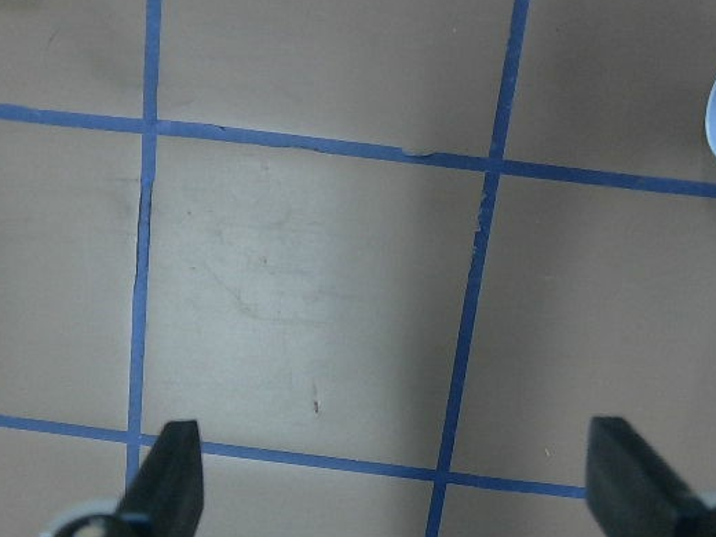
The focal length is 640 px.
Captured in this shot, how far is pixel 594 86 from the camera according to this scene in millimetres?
431

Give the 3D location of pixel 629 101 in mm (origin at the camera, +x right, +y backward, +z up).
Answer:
(181, -433, 111)

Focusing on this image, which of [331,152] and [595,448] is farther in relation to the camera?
[331,152]

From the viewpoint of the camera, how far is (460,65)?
0.430 m

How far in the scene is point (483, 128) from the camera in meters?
0.439

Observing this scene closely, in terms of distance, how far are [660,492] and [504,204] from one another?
0.352 m

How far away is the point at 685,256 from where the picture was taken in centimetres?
45.5

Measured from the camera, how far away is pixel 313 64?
432 mm

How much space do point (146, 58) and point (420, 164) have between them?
199 millimetres

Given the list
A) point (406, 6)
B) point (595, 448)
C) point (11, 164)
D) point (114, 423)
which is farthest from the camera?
point (114, 423)

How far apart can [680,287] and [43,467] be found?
50.0 cm

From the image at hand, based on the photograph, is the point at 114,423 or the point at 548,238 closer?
the point at 548,238

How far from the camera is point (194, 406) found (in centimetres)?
48.7

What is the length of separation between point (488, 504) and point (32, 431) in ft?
1.178

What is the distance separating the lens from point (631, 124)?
1.430 ft

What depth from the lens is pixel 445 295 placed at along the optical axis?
46.4cm

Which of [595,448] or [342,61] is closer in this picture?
[595,448]

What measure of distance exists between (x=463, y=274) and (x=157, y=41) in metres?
0.263

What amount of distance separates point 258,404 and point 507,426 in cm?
18.9

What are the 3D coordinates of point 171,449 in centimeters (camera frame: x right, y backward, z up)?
(-3.7, -12.7, -3.6)

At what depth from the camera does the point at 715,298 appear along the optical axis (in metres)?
0.460

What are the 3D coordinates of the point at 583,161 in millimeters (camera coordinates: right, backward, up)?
(153, -442, 73)

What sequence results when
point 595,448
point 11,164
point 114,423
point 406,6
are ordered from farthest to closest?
point 114,423, point 11,164, point 406,6, point 595,448
